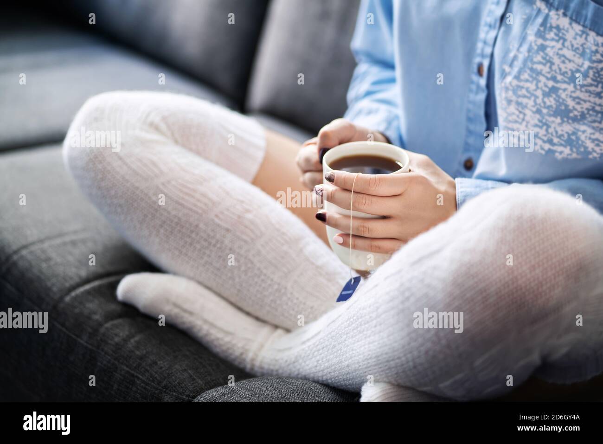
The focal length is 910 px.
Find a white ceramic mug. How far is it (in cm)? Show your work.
Pixel: (331, 207)
Edges: (353, 267), (367, 141)
Span in pixels = sqrt((367 - 353)^2 + (267 - 141)^2) = 127 px
Physical span: about 12.6 cm
Depth = focal length * physical span / span in pixels = 910 * 12.6 / 127 = 90.3 cm
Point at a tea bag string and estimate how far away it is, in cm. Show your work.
Pixel: (350, 219)
Edges: (350, 281), (357, 172)
Span in pixels = sqrt((357 - 350)^2 + (281 - 172)^2) = 109 px
Physical span: about 10.3 cm
Depth = focal length * physical span / span in pixels = 910 * 10.3 / 109 = 86.0 cm
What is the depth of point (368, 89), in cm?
114.8
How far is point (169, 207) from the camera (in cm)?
103.1
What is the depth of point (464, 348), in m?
0.75
